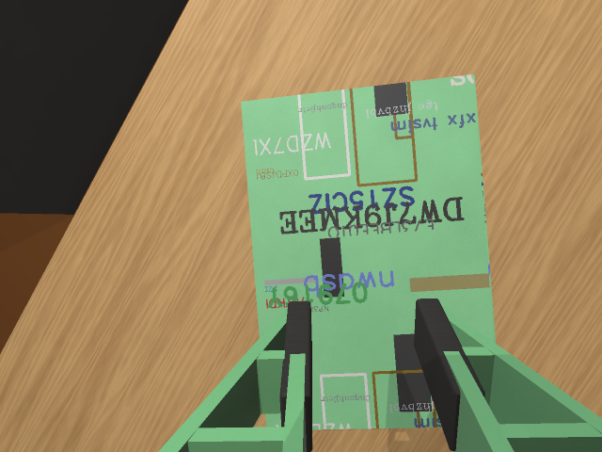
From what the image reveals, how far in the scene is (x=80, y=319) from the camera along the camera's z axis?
1.001ft

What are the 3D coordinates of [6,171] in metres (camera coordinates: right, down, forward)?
(-0.435, -0.080, 0.759)

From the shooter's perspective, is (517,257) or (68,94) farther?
(68,94)

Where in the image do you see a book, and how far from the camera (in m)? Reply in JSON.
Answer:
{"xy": [369, 234], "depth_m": 0.267}

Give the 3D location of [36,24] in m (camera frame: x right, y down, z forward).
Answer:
(-0.341, -0.260, 0.664)

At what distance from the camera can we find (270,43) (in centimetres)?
28.7

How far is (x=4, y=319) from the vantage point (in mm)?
1013

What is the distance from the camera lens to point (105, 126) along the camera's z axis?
92.8 centimetres

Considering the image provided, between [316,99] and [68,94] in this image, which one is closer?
[316,99]

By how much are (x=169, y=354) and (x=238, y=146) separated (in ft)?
0.413

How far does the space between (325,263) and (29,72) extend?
2.019 feet

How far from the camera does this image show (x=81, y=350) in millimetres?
305

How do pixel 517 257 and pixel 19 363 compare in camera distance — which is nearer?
pixel 517 257

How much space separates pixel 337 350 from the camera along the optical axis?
10.64 inches

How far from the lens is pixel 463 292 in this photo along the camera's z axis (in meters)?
0.260

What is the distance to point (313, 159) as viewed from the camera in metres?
0.271

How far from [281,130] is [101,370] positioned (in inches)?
6.92

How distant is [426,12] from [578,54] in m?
0.080
